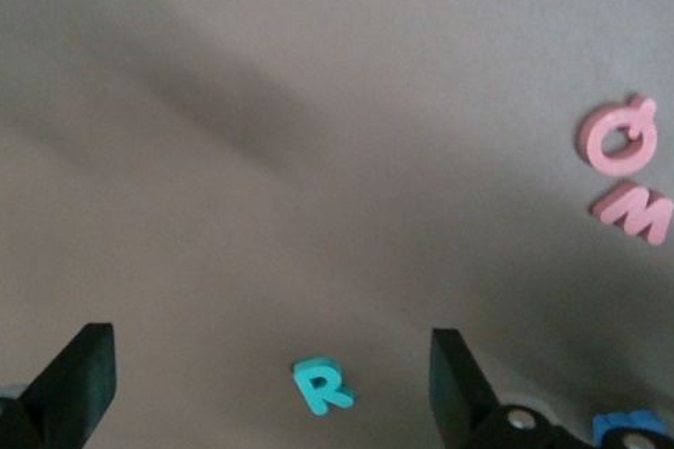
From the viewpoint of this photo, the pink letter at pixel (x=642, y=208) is 26 centimetres away.
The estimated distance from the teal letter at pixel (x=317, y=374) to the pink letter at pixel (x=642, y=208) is 19 centimetres.
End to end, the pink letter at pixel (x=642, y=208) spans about 3 centimetres.
